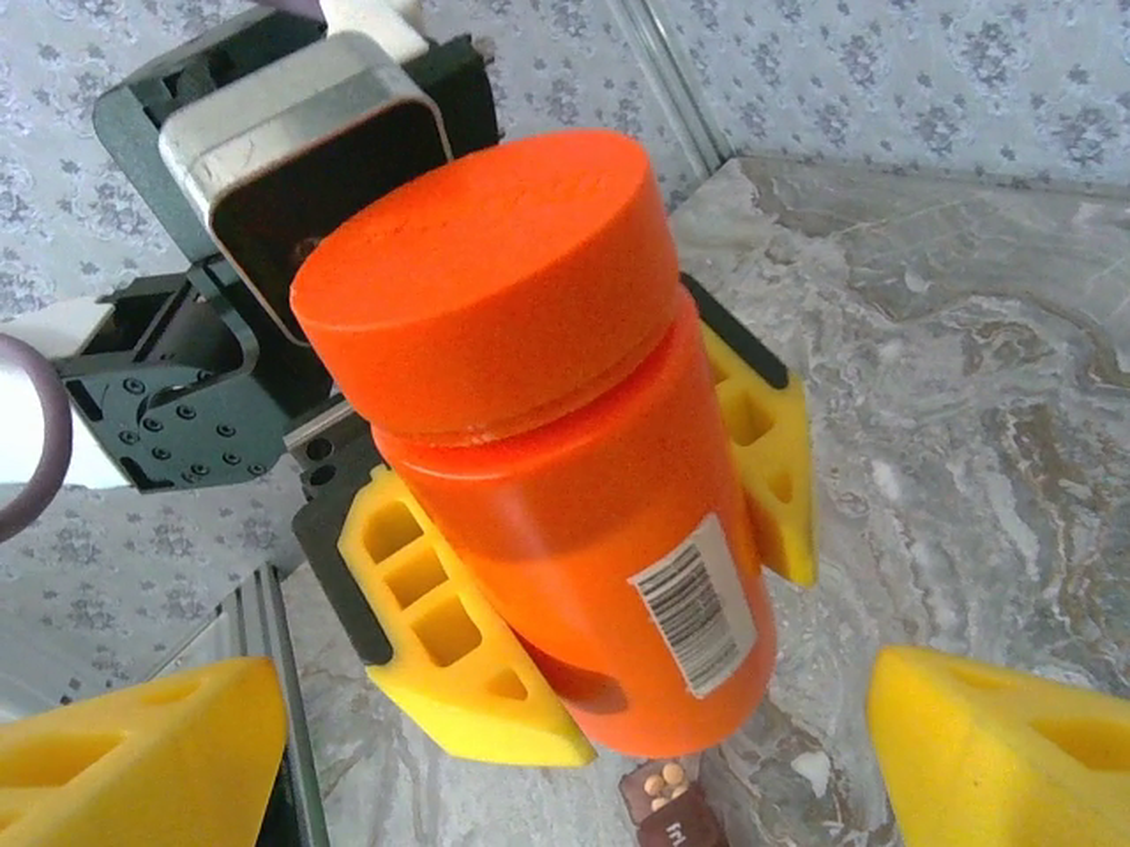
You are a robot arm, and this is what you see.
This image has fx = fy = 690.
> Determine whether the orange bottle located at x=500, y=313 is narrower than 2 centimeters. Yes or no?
no
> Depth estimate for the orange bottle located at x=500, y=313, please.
I'd estimate 7.1 centimeters.
